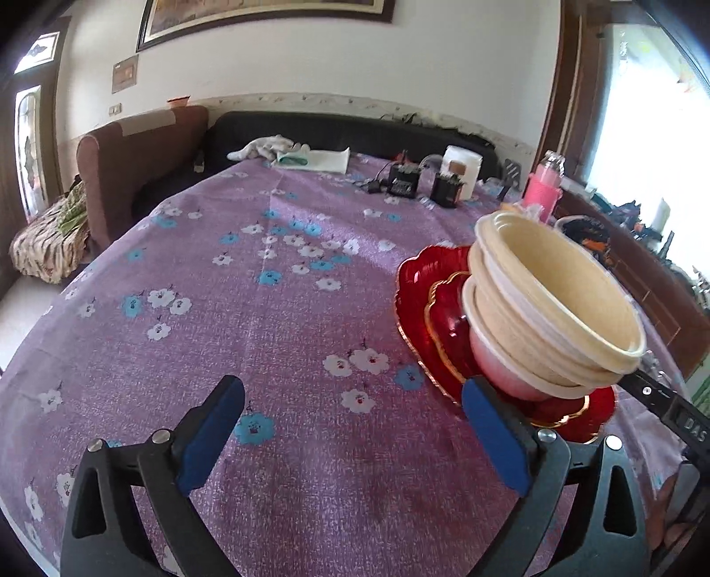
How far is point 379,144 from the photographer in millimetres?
1374

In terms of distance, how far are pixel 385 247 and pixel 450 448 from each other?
0.208 metres

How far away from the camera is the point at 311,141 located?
1364mm

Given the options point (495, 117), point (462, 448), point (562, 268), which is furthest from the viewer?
point (495, 117)

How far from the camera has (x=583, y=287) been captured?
16.3 centimetres

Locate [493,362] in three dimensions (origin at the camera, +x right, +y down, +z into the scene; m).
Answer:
(0.089, 0.041, 0.155)

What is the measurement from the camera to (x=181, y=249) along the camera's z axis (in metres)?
0.253

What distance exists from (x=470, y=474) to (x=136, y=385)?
8.51 inches

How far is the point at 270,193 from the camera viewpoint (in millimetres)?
410

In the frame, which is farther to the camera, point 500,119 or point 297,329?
point 500,119

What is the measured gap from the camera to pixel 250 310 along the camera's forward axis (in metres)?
0.205

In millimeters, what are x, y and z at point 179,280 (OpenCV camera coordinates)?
(-160, -17, 215)

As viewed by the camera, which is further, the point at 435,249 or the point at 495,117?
the point at 495,117

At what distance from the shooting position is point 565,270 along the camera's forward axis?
0.172 meters

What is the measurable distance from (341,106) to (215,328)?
1.753m

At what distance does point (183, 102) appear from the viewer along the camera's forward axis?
3.633ft

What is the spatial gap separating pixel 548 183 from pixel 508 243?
513mm
